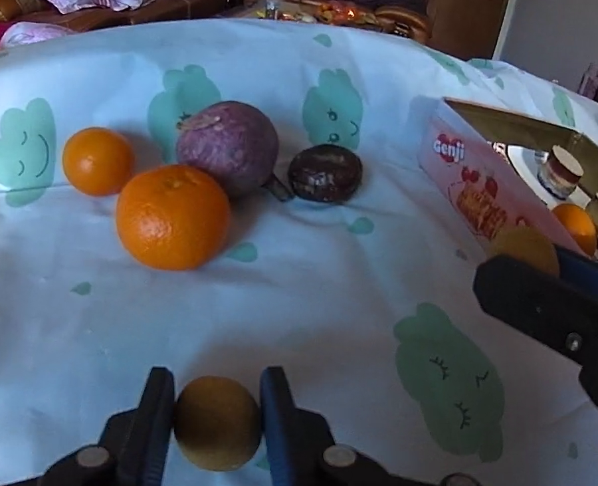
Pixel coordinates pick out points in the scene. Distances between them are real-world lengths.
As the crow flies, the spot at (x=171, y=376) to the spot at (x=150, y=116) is 15 cm.
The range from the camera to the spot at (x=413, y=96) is 27 cm.
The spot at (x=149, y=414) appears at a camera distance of 8 cm.
